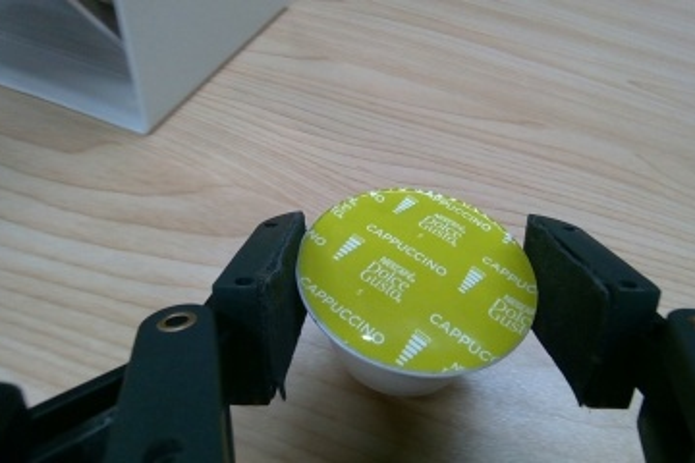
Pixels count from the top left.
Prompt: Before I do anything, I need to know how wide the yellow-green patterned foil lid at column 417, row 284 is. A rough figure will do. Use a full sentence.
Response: The yellow-green patterned foil lid at column 417, row 284 is approximately 5 cm in width.

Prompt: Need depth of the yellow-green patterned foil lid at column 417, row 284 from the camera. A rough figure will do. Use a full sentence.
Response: Along the camera's viewing axis, the yellow-green patterned foil lid at column 417, row 284 is 8 cm out.

